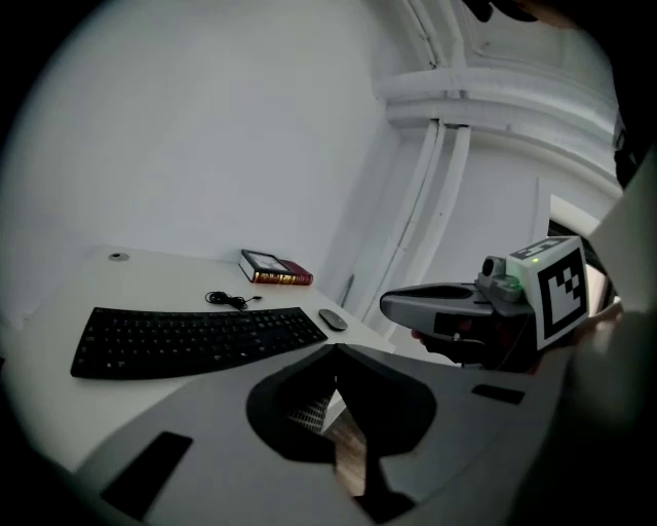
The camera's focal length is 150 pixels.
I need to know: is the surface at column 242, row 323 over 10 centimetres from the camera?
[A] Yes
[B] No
[A]
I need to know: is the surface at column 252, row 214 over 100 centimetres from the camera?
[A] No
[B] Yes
[A]
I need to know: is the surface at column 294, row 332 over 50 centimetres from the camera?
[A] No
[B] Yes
[A]
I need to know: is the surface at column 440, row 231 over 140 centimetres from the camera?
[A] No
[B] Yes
[A]
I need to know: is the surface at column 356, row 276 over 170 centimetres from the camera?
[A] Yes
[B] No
[B]
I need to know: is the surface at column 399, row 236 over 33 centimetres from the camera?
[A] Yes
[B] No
[A]
